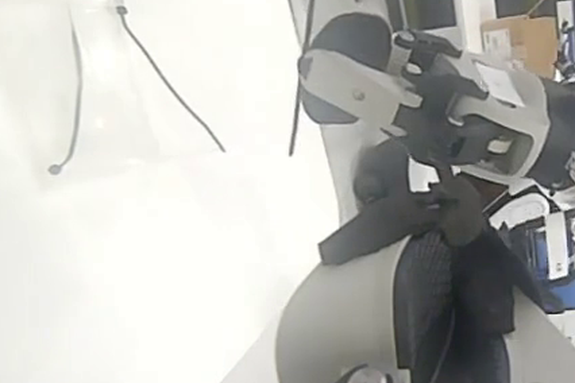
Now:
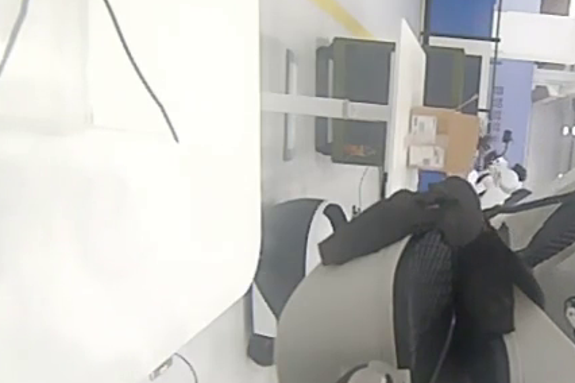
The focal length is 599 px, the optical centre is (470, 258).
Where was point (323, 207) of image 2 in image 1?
hidden
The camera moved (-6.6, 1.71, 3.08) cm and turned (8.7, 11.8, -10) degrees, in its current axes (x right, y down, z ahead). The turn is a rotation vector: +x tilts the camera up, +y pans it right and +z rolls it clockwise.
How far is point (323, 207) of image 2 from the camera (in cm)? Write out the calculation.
Same point in image 1: hidden, so can't triangulate
Depth ≈ 251.4 cm
